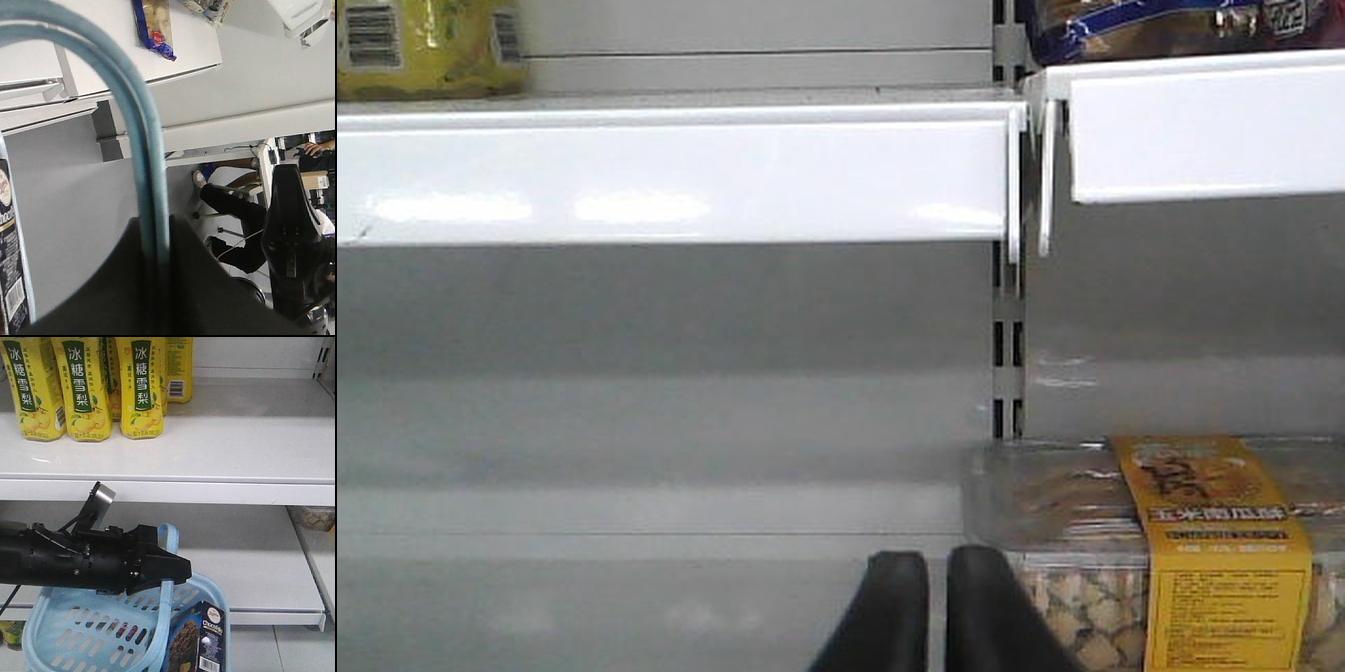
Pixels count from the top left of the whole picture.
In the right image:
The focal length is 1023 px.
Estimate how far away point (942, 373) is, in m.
0.624
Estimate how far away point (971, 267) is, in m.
0.604
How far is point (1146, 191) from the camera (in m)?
0.228
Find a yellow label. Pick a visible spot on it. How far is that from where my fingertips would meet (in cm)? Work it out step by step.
Where the fingertips would meet: at (927, 623), depth ≈ 12.0 cm
Yellow label: at (1200, 559), depth ≈ 46.8 cm
Forward = object depth - fingertip depth = 46.8 - 12.0 = 34.8 cm
Right of the fingertips ≈ 12.5 cm
Down from the fingertips ≈ 5.7 cm
Total distance = sqrt(forward^2 + right^2 + down^2) = sqrt(34.8^2 + 12.5^2 + 5.7^2) = 37.4 cm
